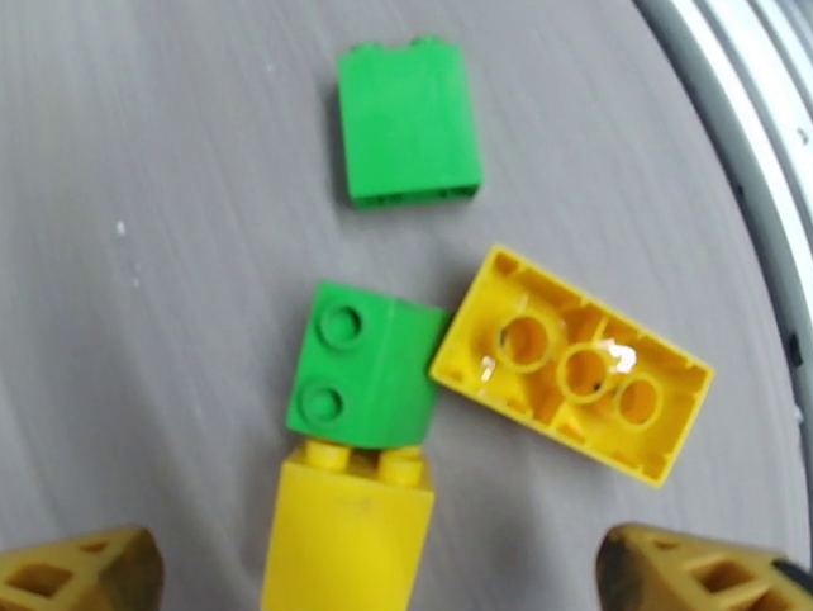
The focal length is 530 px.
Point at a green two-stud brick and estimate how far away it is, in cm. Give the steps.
Position in the image: (362, 369)
Endpoints: (352, 445), (385, 295)
Size in pixels = √((385 - 352)² + (445 - 295)²) = 154 px
Actual size ≈ 3.0 cm
Depth = focal length × actual size / size in pixels = 530 × 3.0 / 154 = 10.3 cm
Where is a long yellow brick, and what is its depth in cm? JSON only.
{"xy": [573, 363], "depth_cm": 11.5}
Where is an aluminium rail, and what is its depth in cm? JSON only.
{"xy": [749, 192], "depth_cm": 12.8}
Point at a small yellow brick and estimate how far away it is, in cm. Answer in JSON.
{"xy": [350, 549], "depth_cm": 10.1}
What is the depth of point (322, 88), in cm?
13.4
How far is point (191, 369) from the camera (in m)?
0.136
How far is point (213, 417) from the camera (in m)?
0.135
